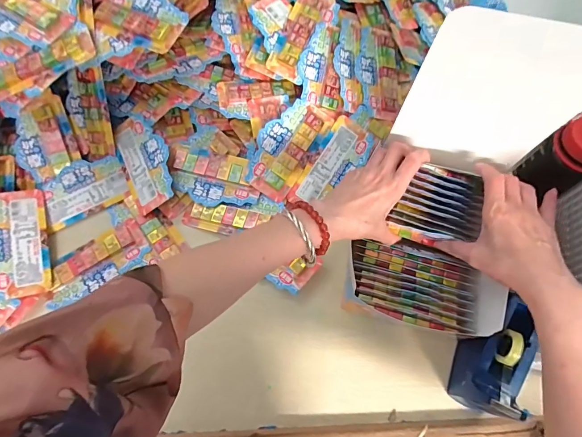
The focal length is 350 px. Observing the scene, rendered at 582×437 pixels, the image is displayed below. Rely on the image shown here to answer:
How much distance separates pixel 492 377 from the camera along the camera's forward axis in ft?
1.242

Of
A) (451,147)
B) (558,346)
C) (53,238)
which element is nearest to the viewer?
(558,346)

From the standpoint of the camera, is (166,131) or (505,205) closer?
(505,205)

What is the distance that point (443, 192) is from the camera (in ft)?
1.340

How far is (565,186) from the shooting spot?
0.406 metres

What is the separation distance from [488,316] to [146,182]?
18.44 inches

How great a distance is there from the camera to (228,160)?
1.675 feet

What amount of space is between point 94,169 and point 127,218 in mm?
89

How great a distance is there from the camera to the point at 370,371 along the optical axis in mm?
443

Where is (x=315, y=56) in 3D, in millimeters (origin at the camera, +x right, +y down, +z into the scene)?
(37, -237, 514)

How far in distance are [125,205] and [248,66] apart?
0.893 feet

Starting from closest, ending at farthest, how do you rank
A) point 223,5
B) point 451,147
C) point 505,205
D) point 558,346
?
point 558,346, point 505,205, point 451,147, point 223,5

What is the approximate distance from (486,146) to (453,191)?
6.2 cm

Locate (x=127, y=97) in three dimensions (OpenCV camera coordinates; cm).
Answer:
(-24.5, -18.2, 53.0)

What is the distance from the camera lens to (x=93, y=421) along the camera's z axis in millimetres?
181

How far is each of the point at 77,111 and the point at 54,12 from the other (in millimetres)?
127

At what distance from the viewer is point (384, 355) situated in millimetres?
450

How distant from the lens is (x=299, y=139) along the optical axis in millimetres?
490

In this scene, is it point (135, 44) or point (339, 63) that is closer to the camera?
point (135, 44)

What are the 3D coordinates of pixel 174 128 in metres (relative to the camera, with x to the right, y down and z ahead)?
(-0.174, -0.135, 0.527)

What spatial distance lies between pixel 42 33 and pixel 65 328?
419 mm

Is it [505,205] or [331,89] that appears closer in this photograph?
[505,205]

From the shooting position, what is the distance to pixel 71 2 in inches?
18.15
